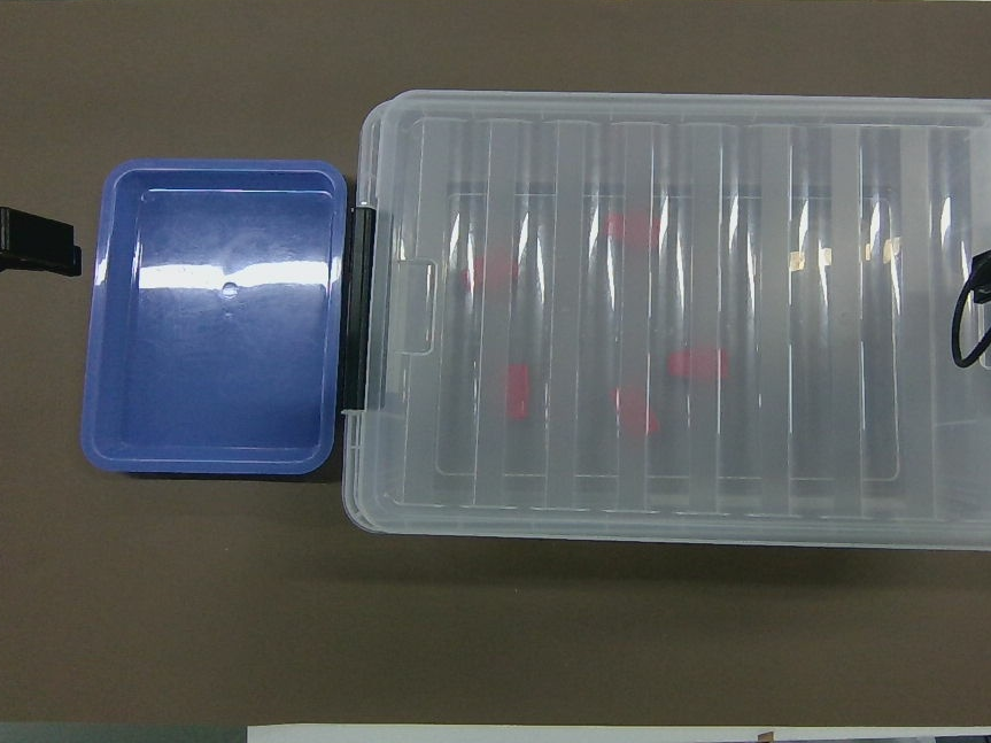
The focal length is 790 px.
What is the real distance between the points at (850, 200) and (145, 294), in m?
0.737
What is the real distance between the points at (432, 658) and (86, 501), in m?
0.405
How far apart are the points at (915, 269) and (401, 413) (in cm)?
46.3
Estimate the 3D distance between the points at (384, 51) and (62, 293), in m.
0.441
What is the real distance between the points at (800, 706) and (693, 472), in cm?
33.1
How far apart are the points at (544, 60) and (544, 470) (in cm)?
48.0
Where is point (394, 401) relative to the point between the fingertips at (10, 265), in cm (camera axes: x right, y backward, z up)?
24.3, -11.9, -10.7
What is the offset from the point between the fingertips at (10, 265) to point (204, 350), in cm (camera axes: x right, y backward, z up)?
-0.5, -28.7, -6.8
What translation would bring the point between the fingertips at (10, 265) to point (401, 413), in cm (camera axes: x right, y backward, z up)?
25.0, -11.5, -11.8
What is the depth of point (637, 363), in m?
0.681
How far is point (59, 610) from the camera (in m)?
0.816
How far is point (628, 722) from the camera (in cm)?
81.2
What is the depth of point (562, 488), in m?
0.667
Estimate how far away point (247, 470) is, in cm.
81.5
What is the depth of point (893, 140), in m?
0.704
